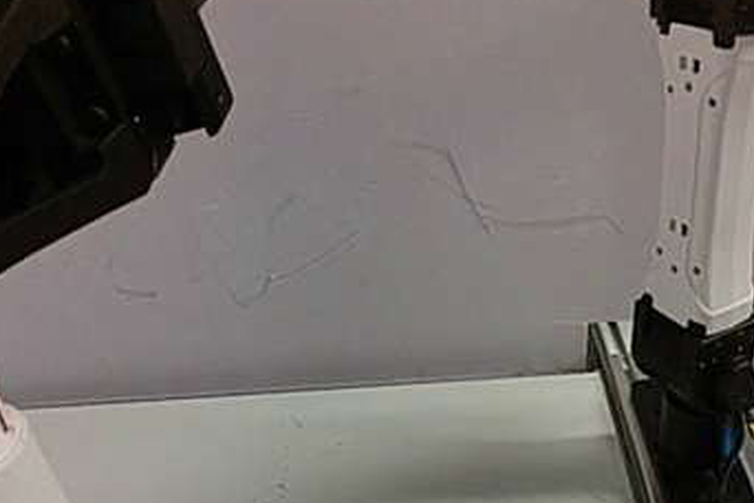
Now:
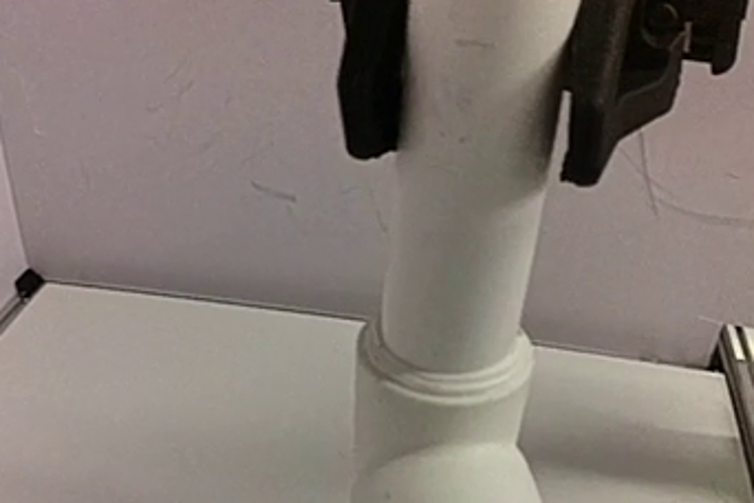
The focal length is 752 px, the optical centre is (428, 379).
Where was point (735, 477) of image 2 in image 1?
[612, 474]
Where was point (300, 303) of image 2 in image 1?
[187, 389]
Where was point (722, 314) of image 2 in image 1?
[586, 313]
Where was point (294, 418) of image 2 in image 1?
[180, 499]
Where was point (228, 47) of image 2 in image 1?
hidden
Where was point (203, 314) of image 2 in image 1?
[101, 417]
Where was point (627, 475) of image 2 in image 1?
[496, 493]
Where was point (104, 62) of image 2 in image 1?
out of view
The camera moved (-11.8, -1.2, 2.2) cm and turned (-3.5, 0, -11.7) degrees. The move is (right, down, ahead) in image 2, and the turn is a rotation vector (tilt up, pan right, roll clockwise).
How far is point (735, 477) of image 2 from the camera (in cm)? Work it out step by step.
In image 1: (612, 474)
Lens distortion: too large to triangulate
Estimated depth ≈ 58.0 cm
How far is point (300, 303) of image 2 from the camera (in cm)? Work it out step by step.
In image 1: (187, 389)
Lens distortion: too large to triangulate
Estimated depth ≈ 74.0 cm
